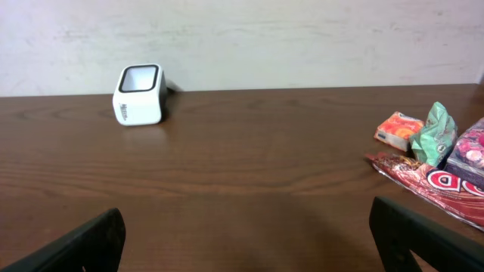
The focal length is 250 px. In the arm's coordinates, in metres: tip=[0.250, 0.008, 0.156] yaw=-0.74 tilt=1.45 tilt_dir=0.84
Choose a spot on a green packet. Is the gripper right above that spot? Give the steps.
Green packet: at (432, 142)
Spot straight below the gripper: below the picture
Error right in the picture ≈ 0.257 m
Error up in the picture ≈ 0.216 m
Picture right, in the arm's axes = (cos(yaw), sin(yaw)) = (cos(-0.74), sin(-0.74)) = (0.738, -0.674)
Picture up, in the arm's axes = (-sin(yaw), cos(yaw)) = (0.674, 0.738)
Move = error right × picture right + error up × picture up = 0.257 × (0.738, -0.674) + 0.216 × (0.674, 0.738) = (0.335, -0.014) m
Goal = tip + move = (0.250, 0.008) + (0.335, -0.014) = (0.585, -0.006) m
Distance to move = √(0.335² + (-0.014)²) = 0.335 m
Lined up (within 0.02 m)? 0.335 ≥ 0.02, so no
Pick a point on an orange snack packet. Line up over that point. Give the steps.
Orange snack packet: at (401, 125)
Spot straight below the gripper: below the picture
Error right in the picture ≈ 0.253 m
Error up in the picture ≈ 0.281 m
Picture right, in the arm's axes = (cos(yaw), sin(yaw)) = (cos(-0.74), sin(-0.74)) = (0.738, -0.674)
Picture up, in the arm's axes = (-sin(yaw), cos(yaw)) = (0.674, 0.738)
Move = error right × picture right + error up × picture up = 0.253 × (0.738, -0.674) + 0.281 × (0.674, 0.738) = (0.376, 0.037) m
Goal = tip + move = (0.250, 0.008) + (0.376, 0.037) = (0.626, 0.045) m
Distance to move = √(0.376² + 0.037²) = 0.378 m
Lined up to begin with (within 0.02 m)? 0.378 ≥ 0.02, so no
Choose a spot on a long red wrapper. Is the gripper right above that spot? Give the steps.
Long red wrapper: at (432, 183)
Spot straight below the gripper: below the picture
Error right in the picture ≈ 0.233 m
Error up in the picture ≈ 0.164 m
Picture right, in the arm's axes = (cos(yaw), sin(yaw)) = (cos(-0.74), sin(-0.74)) = (0.738, -0.674)
Picture up, in the arm's axes = (-sin(yaw), cos(yaw)) = (0.674, 0.738)
Move = error right × picture right + error up × picture up = 0.233 × (0.738, -0.674) + 0.164 × (0.674, 0.738) = (0.282, -0.036) m
Goal = tip + move = (0.250, 0.008) + (0.282, -0.036) = (0.532, -0.028) m
Distance to move = √(0.282² + (-0.036)²) = 0.284 m
Lined up (within 0.02 m)? 0.284 ≥ 0.02, so no
